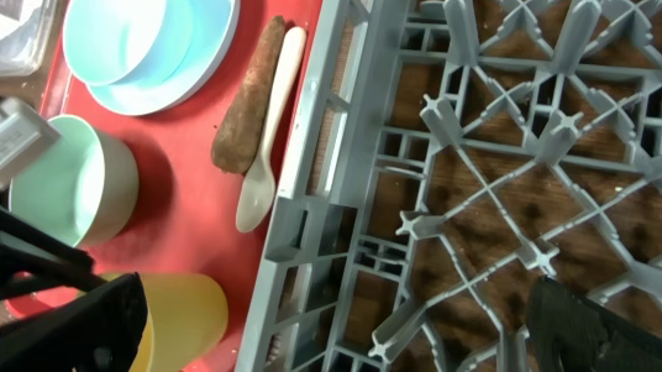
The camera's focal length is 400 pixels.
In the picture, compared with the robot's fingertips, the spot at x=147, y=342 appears lower.
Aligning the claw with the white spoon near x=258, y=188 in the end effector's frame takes 2 in to the left and 3 in down.
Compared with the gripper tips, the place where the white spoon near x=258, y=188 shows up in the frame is higher.
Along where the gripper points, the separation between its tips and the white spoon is 7 in.
